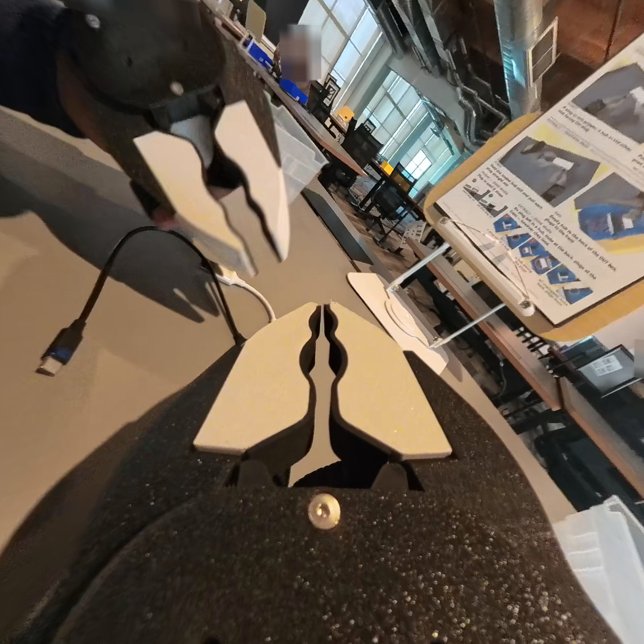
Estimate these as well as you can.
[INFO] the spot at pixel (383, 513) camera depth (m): 0.050
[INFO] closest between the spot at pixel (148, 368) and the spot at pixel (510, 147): spot at pixel (148, 368)
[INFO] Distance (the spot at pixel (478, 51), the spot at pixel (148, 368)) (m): 7.111
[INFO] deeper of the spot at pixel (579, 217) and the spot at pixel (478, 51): spot at pixel (478, 51)
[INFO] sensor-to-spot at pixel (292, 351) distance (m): 0.094
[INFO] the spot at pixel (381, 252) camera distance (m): 4.134
